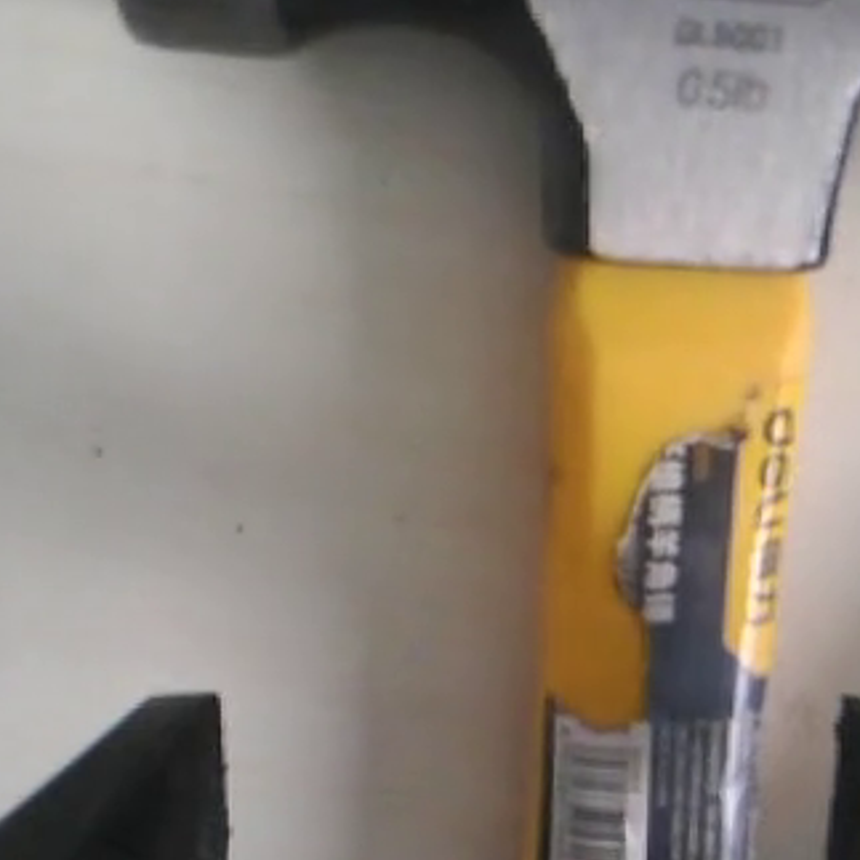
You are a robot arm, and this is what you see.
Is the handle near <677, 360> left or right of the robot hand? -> right
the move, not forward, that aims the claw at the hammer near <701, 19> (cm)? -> right by 1, then up by 7
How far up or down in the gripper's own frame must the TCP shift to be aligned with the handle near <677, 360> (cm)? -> up by 4
